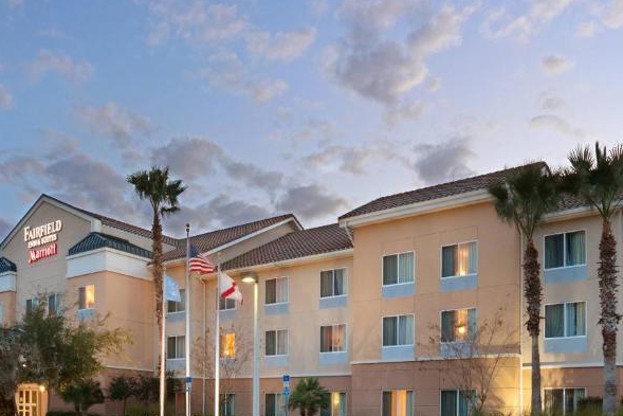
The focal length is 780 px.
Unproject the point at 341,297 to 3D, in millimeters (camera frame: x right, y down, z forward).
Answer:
(1468, 4515, 38959)

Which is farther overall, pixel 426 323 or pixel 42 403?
pixel 42 403

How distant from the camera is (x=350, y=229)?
3810 cm

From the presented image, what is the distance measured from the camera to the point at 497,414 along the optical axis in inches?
1136

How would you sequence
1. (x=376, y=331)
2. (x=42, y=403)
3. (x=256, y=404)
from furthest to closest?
(x=42, y=403) > (x=376, y=331) > (x=256, y=404)

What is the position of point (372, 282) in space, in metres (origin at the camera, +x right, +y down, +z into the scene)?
(2.89, 3.52, 36.99)

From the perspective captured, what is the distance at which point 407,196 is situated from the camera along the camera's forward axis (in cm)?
3773

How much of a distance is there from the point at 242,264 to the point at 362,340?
30.2ft

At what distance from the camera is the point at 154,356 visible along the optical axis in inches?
1783

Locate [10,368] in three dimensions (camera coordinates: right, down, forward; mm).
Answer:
(-13152, 7014, 33067)

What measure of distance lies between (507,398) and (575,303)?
4728 mm

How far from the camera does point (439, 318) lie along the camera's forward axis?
113 ft

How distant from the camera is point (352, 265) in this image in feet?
127

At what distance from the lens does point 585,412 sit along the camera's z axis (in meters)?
26.3

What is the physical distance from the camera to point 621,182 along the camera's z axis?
27.6m

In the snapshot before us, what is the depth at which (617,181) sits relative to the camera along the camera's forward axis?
27.5 metres

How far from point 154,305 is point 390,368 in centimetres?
1452

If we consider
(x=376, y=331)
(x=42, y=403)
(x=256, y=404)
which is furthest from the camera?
(x=42, y=403)

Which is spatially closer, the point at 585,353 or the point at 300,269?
the point at 585,353

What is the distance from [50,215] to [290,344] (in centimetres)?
1855

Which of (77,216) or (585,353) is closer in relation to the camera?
(585,353)

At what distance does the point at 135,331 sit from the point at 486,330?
70.6ft

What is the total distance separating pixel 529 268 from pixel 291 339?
14707 mm
